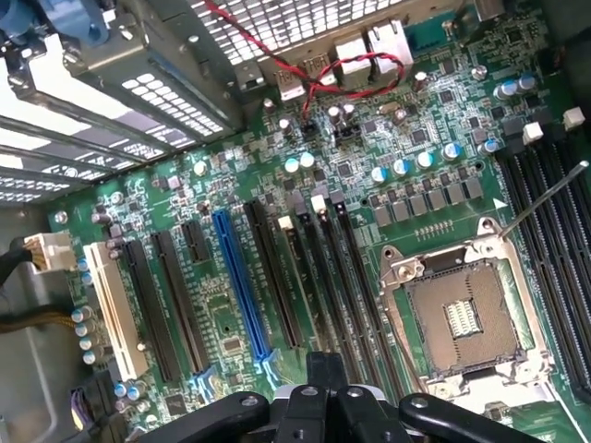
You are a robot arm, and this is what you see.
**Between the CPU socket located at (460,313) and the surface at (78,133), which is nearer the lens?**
The surface at (78,133)

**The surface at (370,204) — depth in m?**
0.212 metres

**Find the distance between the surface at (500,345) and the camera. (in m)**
0.202 metres

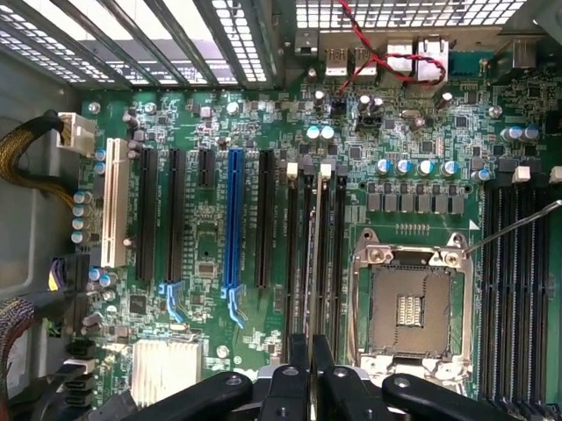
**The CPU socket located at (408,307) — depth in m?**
0.221 metres

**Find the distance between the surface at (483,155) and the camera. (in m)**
0.220 metres

